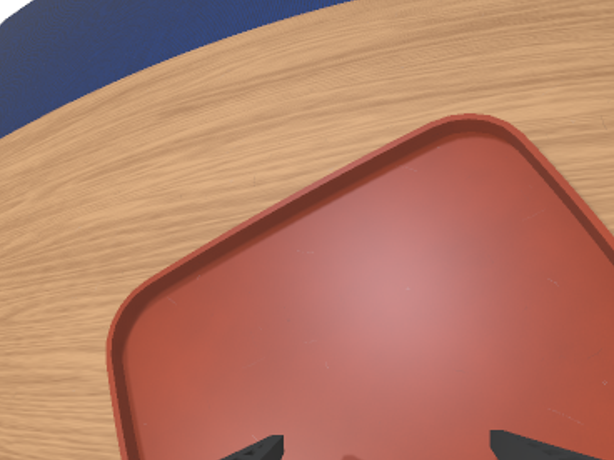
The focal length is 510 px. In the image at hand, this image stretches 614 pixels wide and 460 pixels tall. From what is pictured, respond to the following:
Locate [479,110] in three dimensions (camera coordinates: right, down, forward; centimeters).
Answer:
(8.8, -6.4, 24.8)

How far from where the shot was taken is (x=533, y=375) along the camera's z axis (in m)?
0.164

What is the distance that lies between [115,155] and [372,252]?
22.9cm

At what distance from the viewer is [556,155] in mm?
216

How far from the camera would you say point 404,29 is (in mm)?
311

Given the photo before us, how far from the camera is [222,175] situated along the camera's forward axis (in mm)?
293

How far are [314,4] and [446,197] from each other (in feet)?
6.478

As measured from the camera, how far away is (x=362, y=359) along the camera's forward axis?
19.4 centimetres

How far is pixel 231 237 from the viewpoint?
247 mm

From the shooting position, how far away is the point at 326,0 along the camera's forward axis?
6.394 ft

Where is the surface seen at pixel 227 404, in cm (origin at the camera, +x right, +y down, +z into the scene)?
(-3.5, 7.4, 20.6)

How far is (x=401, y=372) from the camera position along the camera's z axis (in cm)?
18.5

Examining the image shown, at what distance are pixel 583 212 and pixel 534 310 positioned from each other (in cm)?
4.6

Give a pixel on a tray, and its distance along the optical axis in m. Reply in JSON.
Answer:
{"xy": [427, 359], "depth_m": 0.184}
